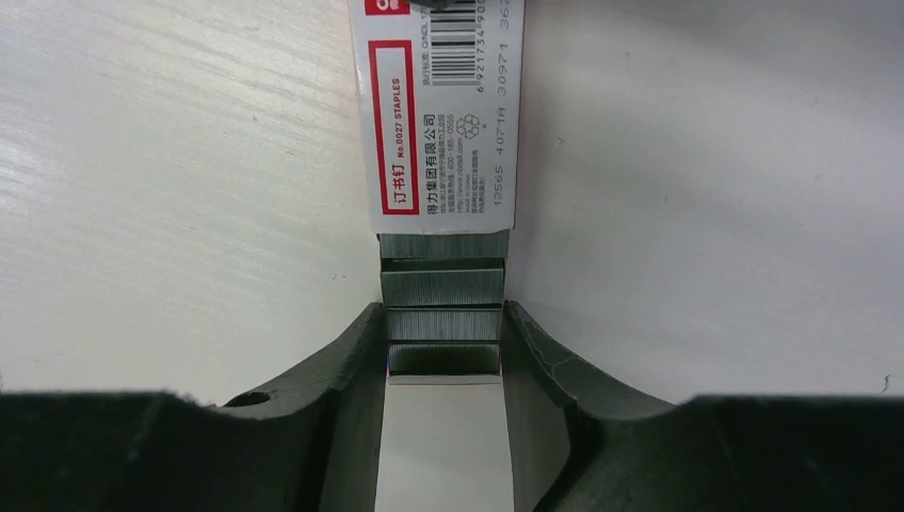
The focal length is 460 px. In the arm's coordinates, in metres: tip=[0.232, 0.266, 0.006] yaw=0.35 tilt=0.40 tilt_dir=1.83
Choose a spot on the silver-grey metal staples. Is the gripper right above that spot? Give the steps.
Silver-grey metal staples: pixel (442, 282)
Spot straight below the gripper: (444, 309)
Offset right in the image ≈ -0.001 m
Offset up in the image ≈ 0.015 m
Image right, in the arm's axes = (cos(yaw), sin(yaw)) = (cos(0.35), sin(0.35)) = (0.939, 0.343)
Image up, in the arm's axes = (-sin(yaw), cos(yaw)) = (-0.343, 0.939)
Move = offset right × image right + offset up × image up = -0.001 × (0.939, 0.343) + 0.015 × (-0.343, 0.939) = (-0.006, 0.014) m
New position = tip + move = (0.232, 0.266) + (-0.006, 0.014) = (0.226, 0.280) m
Distance to move = √((-0.006)² + 0.014²) = 0.015 m
Lined up (within 0.02 m)? 0.015 < 0.02, so yes
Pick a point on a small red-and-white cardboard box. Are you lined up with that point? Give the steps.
Small red-and-white cardboard box: pixel (442, 118)
Spot straight below the gripper: (444, 309)
Offset right in the image ≈ -0.001 m
Offset up in the image ≈ 0.062 m
Image right, in the arm's axes = (cos(yaw), sin(yaw)) = (cos(0.35), sin(0.35)) = (0.939, 0.343)
Image up, in the arm's axes = (-sin(yaw), cos(yaw)) = (-0.343, 0.939)
Move = offset right × image right + offset up × image up = -0.001 × (0.939, 0.343) + 0.062 × (-0.343, 0.939) = (-0.022, 0.058) m
New position = tip + move = (0.232, 0.266) + (-0.022, 0.058) = (0.210, 0.324) m
Distance to move = √((-0.022)² + 0.058²) = 0.062 m
Lined up (within 0.02 m)? 0.062 ≥ 0.02, so no
